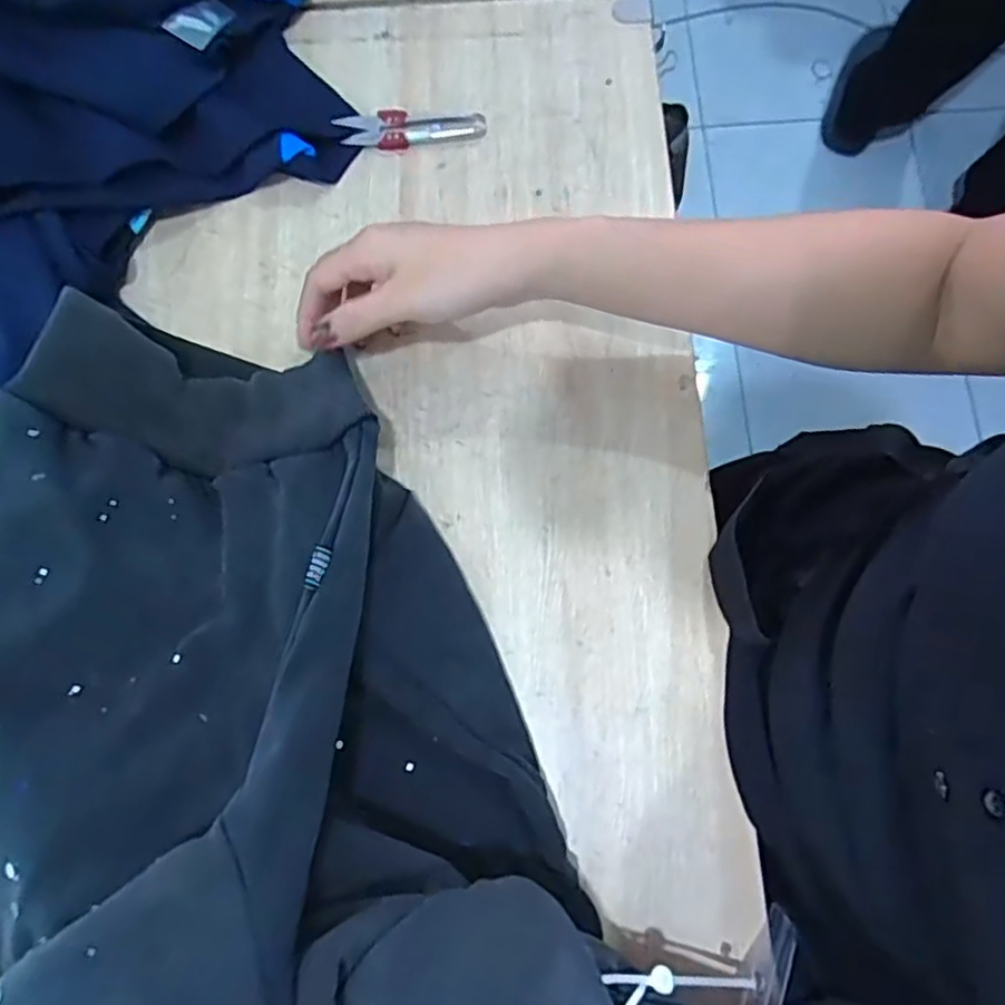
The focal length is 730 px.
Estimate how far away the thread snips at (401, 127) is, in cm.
49.8
